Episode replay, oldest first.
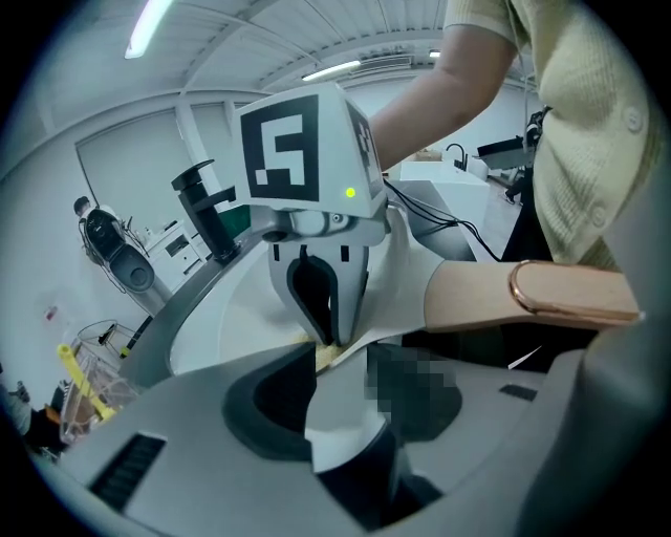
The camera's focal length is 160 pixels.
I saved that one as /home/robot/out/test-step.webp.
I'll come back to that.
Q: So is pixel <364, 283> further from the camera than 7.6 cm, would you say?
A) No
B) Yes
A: B) Yes
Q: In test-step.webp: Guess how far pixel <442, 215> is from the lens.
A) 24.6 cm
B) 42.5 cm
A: A) 24.6 cm
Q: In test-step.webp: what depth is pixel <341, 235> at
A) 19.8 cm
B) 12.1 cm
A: B) 12.1 cm
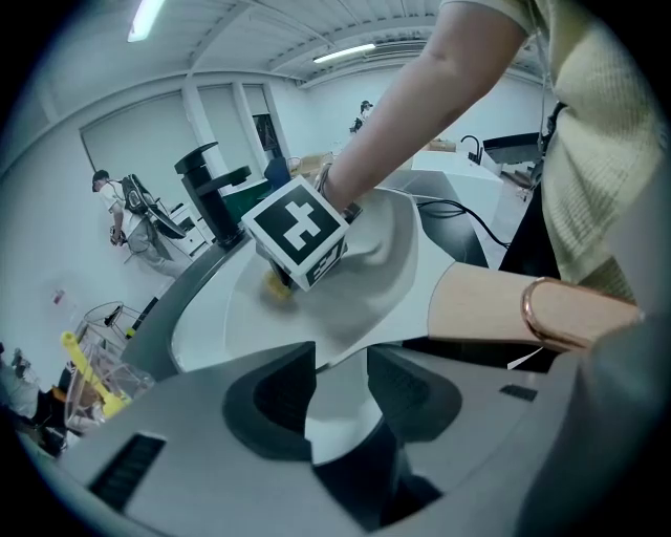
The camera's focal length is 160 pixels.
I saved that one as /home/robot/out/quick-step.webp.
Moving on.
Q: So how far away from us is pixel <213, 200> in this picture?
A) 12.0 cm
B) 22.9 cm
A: B) 22.9 cm
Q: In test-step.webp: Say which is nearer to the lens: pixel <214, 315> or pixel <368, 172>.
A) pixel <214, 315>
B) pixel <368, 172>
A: B) pixel <368, 172>
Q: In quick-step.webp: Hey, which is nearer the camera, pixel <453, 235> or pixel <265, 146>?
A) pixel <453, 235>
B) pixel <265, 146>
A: A) pixel <453, 235>
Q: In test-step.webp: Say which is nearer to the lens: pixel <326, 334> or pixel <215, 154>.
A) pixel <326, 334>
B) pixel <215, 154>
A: A) pixel <326, 334>
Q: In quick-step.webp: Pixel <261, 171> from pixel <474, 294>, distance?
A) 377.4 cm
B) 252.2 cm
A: A) 377.4 cm
